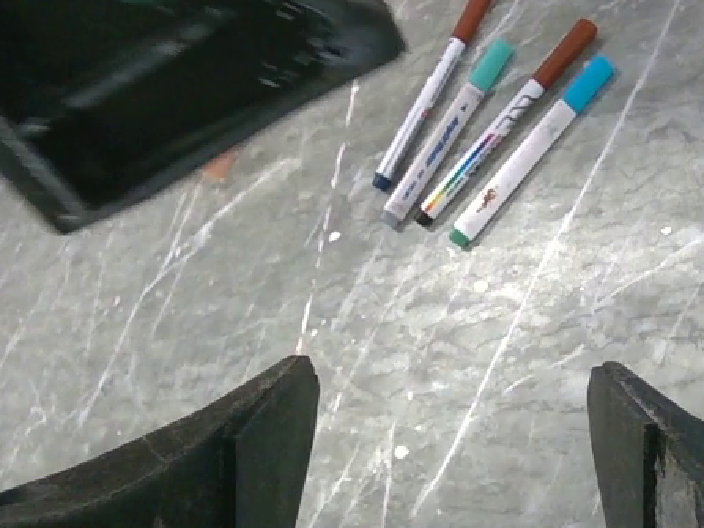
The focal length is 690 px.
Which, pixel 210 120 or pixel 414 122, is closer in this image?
pixel 210 120

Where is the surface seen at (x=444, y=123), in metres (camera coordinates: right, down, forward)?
(0.053, -0.080, 0.389)

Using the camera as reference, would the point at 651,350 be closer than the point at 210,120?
No

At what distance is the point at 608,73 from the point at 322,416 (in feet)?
0.79

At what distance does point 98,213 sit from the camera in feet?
0.55

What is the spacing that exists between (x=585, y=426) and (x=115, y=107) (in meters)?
0.23

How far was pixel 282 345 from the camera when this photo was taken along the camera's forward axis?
42.5 cm

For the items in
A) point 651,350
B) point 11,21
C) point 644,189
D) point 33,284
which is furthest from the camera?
point 33,284

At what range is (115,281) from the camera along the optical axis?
55.5 centimetres

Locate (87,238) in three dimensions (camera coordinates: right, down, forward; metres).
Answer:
(-0.209, -0.019, 0.600)

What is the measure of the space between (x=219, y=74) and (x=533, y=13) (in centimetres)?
28.2

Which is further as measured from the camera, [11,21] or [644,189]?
[644,189]

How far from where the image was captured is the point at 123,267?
55.5 centimetres

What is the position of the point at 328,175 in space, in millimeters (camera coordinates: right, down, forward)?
(-13, -56, 449)

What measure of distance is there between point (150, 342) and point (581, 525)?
0.33m

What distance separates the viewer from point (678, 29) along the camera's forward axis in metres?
0.33

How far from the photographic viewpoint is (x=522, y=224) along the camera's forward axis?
0.35m

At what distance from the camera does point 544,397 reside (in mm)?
310

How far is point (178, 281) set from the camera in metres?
0.51

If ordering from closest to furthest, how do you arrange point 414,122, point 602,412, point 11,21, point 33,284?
point 602,412, point 11,21, point 414,122, point 33,284

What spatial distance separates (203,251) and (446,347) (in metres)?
0.22

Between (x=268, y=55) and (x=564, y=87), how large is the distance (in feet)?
0.80

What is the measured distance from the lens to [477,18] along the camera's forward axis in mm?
406
